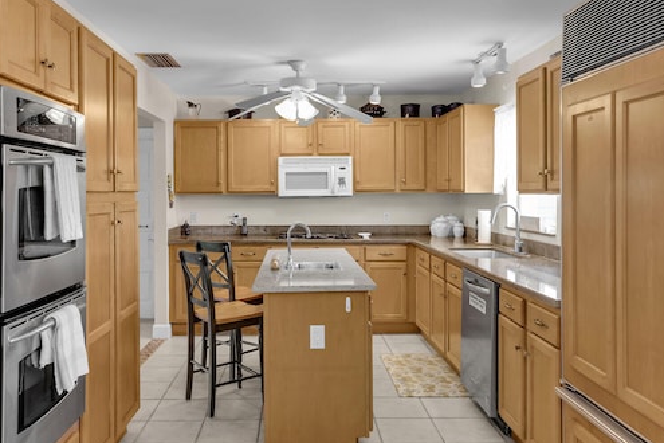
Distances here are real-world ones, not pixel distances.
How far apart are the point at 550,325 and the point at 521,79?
1.75m

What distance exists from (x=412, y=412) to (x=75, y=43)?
113 inches

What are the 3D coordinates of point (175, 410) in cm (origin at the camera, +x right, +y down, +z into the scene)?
(-104, 124, 328)

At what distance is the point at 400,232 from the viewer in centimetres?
584

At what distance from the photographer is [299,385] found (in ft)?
8.73

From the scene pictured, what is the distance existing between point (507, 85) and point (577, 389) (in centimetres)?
325

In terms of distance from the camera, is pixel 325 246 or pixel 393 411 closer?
pixel 393 411

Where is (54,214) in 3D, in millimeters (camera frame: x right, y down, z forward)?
(-1026, -27, 1772)

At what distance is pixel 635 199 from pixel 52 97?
2.10 m

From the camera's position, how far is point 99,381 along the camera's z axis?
2381 millimetres

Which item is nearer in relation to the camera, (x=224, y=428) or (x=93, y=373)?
(x=93, y=373)

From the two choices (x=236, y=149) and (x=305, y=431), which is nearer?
(x=305, y=431)

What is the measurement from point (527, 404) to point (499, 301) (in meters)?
0.57

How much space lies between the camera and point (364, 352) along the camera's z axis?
8.82 ft

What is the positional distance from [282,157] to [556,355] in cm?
356

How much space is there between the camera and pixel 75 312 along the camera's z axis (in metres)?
1.94

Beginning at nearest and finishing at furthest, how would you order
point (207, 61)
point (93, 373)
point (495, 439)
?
point (93, 373), point (495, 439), point (207, 61)

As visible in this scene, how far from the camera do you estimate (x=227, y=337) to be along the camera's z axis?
16.4 feet

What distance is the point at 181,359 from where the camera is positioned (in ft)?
14.2

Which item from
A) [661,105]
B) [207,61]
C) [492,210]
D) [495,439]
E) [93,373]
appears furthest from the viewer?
[492,210]

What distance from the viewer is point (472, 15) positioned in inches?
127

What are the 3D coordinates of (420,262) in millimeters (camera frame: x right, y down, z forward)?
(842, 387, 4880)

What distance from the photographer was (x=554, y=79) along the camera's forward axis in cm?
298
